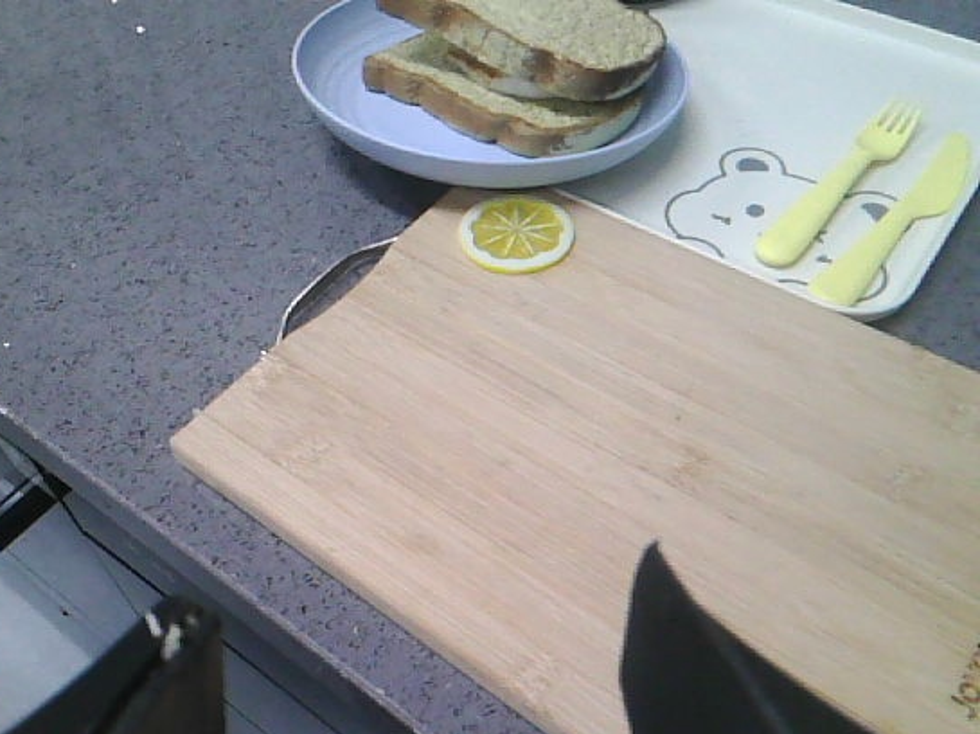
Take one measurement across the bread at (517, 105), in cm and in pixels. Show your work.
Real size ≈ 15.1 cm
Edge pixels: (366, 60), (616, 135)
Size in the image = √((616 − 366)² + (135 − 60)²) = 261 px
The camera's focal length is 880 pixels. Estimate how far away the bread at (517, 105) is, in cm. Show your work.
Depth = focal length × real size ÷ size in the image = 880 × 15.1 ÷ 261 = 50.9 cm
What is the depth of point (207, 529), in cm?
37.3
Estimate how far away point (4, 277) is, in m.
0.47
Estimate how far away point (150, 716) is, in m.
0.09
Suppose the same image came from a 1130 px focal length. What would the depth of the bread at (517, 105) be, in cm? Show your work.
Depth = focal length × real size ÷ size in the image = 1130 × 15.1 ÷ 261 = 65.4 cm
